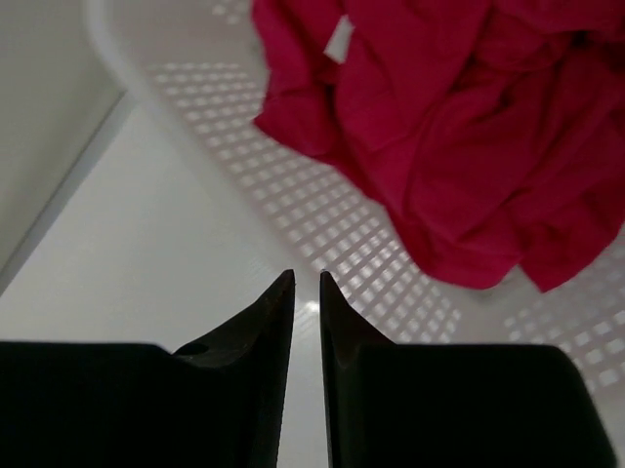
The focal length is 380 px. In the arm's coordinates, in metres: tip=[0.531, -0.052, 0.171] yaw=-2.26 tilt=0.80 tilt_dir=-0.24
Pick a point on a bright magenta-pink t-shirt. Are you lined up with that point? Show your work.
Bright magenta-pink t-shirt: at (459, 146)
Where the gripper would land if it went straight down: (392, 228)
Gap right in the picture ≈ 0.044 m
Gap up in the picture ≈ 0.055 m
Picture right, in the arm's axes = (cos(yaw), sin(yaw)) = (cos(-2.26), sin(-2.26)) = (-0.636, -0.772)
Picture up, in the arm's axes = (-sin(yaw), cos(yaw)) = (0.772, -0.636)
Move = gap right × picture right + gap up × picture up = 0.044 × (-0.636, -0.772) + 0.055 × (0.772, -0.636) = (0.014, -0.069) m
New position = tip + move = (0.531, -0.052) + (0.014, -0.069) = (0.545, -0.121) m
Length of the move = √(0.014² + (-0.069)²) = 0.070 m
Lined up (within 0.02 m)? 0.070 ≥ 0.02, so no
